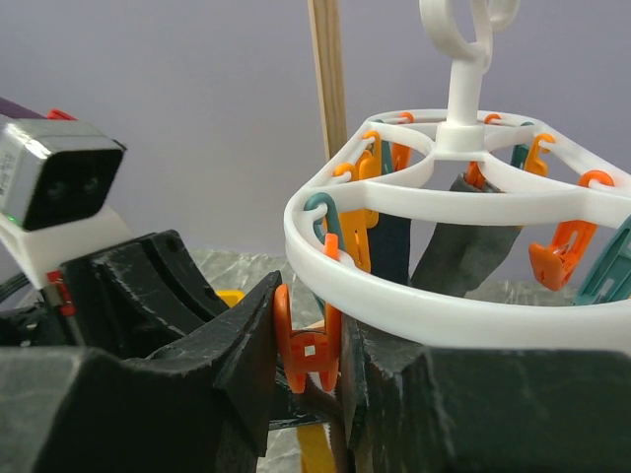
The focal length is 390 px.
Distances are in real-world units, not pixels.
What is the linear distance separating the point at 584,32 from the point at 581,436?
1.770ft

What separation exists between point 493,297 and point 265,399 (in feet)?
2.19

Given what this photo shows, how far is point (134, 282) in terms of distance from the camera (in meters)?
0.17

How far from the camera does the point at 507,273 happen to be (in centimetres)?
70.9

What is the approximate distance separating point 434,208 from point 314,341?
0.07 m

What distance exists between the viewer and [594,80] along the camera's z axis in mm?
458

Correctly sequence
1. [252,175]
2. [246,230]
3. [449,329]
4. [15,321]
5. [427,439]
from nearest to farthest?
[427,439] < [449,329] < [15,321] < [252,175] < [246,230]

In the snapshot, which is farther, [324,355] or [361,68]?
[361,68]

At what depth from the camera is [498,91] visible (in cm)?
49.2

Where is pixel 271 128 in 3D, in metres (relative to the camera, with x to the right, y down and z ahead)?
(-0.080, -0.165, 0.605)

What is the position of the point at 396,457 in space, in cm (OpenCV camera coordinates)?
(0.9, 2.9, 4.9)

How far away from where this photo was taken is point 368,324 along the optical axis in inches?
3.72

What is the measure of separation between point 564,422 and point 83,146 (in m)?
0.19

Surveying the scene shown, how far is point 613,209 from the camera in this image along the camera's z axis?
141mm

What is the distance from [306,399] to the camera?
0.555 ft

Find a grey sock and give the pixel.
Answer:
[462, 251]

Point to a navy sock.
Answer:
(400, 242)

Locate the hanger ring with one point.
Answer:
(394, 304)

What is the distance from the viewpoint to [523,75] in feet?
1.55

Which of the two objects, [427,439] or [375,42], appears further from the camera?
[375,42]
